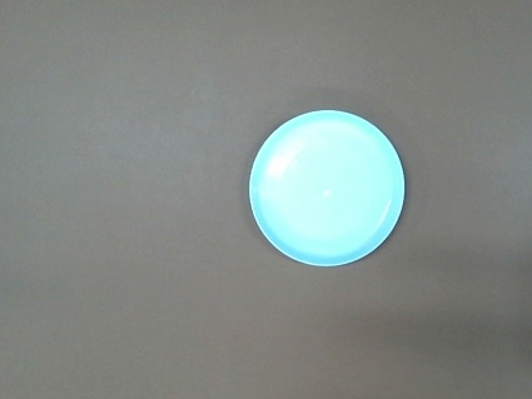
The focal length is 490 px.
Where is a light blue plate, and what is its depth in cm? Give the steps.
Position in the image: (328, 178)
Edge pixels: (326, 110), (326, 265)
Apparent size = 265 − 110 = 155 px
Physical size ≈ 18.6 cm
Depth = focal length × physical size / apparent size = 490 × 18.6 / 155 = 58.8 cm
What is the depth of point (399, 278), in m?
0.61
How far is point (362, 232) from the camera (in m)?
0.60
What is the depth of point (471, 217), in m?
0.59
